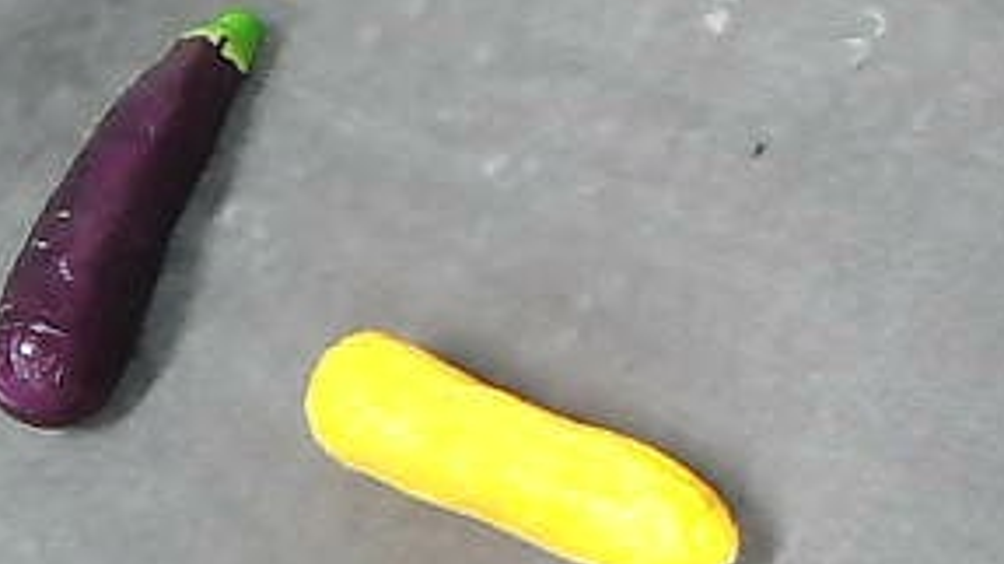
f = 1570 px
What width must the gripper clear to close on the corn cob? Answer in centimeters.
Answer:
3.5cm.
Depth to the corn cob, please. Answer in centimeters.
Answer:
41.2cm.
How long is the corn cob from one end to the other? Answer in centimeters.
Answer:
13.0cm.
